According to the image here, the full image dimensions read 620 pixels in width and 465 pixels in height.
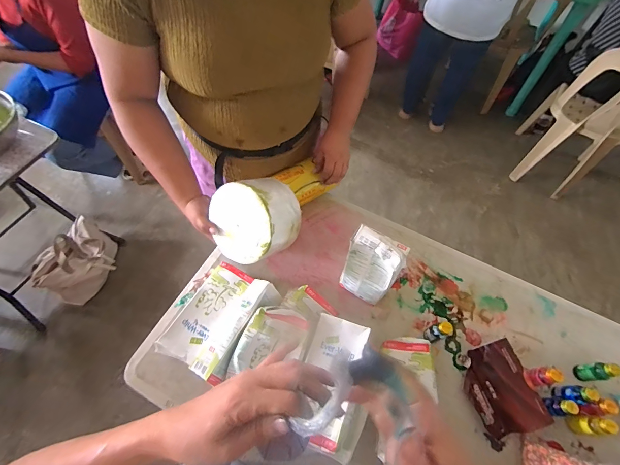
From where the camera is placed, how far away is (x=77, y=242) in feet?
4.192

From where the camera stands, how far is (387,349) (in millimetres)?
601

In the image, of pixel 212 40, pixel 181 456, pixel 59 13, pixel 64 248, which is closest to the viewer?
pixel 181 456

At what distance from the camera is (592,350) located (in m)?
0.662

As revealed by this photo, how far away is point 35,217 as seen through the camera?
144.5cm

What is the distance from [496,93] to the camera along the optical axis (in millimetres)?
1875

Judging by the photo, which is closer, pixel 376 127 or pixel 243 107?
pixel 243 107

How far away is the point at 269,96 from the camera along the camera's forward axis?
59.5 cm

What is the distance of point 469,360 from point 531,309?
0.645 feet

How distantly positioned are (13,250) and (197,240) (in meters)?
0.772

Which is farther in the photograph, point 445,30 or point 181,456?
point 445,30

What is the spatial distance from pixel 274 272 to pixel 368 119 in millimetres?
1567

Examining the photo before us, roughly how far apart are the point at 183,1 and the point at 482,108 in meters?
1.992

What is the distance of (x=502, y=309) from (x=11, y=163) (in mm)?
1318

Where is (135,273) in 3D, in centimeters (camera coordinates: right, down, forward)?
(-75.6, 17.7, 139.3)

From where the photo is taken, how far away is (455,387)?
626 mm

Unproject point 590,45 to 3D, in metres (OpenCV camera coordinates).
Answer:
(1.260, -0.837, 1.439)

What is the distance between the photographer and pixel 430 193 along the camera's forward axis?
1.785 metres

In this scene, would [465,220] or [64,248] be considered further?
[465,220]

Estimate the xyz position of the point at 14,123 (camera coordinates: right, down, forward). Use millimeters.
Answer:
(-836, -311, 909)

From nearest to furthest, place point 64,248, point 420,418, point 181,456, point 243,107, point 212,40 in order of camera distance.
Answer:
point 420,418, point 181,456, point 212,40, point 243,107, point 64,248

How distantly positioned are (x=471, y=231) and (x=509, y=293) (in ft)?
3.117

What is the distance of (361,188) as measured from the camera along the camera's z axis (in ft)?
5.488
